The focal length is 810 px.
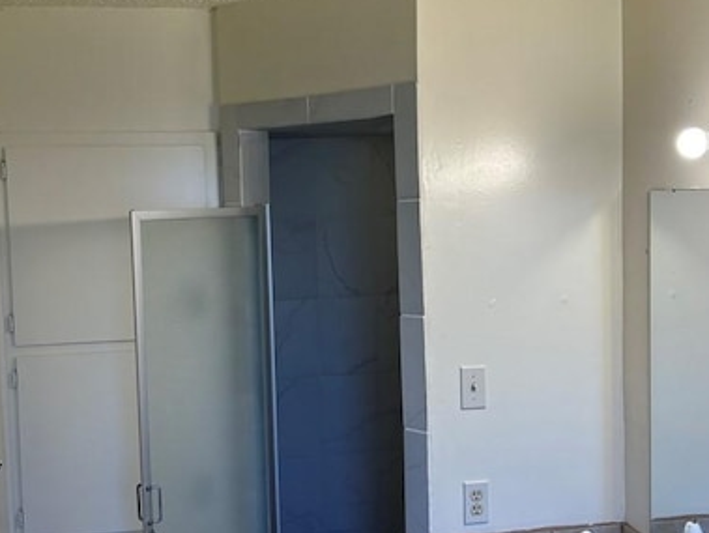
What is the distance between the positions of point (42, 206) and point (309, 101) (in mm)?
977

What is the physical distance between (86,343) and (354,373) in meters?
1.18

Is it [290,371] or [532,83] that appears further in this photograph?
[290,371]

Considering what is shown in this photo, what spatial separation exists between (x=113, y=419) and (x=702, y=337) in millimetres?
1871

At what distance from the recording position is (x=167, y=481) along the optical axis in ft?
8.23

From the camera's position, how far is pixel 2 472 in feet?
8.70

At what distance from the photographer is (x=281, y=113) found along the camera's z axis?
2.53 metres

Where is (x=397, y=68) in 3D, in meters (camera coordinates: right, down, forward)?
(0.12, -0.56, 2.27)

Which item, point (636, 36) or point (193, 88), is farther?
point (193, 88)

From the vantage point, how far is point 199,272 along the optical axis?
98.1 inches

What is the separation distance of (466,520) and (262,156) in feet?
4.38

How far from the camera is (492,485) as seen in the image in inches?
93.0

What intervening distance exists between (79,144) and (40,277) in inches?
18.3

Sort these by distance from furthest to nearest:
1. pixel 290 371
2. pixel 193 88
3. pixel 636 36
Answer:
pixel 290 371, pixel 193 88, pixel 636 36

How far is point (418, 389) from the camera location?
2303 mm

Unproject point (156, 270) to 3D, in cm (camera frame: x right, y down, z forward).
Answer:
(-59, 1, 239)

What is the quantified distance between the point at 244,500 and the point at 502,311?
3.47ft

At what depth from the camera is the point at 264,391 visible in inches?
103

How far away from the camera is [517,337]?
235 centimetres

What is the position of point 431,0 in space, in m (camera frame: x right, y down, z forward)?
(0.21, -0.74, 2.24)

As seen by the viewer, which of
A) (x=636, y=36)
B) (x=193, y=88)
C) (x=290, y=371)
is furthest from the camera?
(x=290, y=371)

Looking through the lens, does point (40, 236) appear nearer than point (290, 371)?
Yes

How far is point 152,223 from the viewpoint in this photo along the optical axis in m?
2.36
